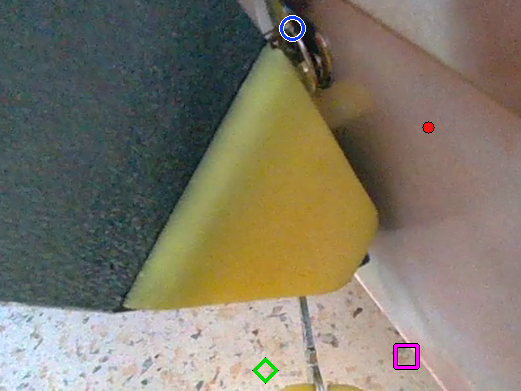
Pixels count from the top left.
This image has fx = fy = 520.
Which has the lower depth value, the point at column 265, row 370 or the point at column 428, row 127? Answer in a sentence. Of the point at column 265, row 370 and the point at column 428, row 127, nearest the camera position is the point at column 428, row 127.
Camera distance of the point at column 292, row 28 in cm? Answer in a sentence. The distance from the camera to the point at column 292, row 28 is 8.1 cm.
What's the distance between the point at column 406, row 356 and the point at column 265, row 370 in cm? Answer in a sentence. The vector from the point at column 406, row 356 to the point at column 265, row 370 has a length of 4.2 cm.
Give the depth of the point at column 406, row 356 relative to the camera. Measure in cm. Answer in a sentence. The point at column 406, row 356 appears at a camera distance of 14.1 cm.
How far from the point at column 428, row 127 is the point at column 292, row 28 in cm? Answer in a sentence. The distance of the point at column 292, row 28 from the point at column 428, row 127 is about 2.8 cm.
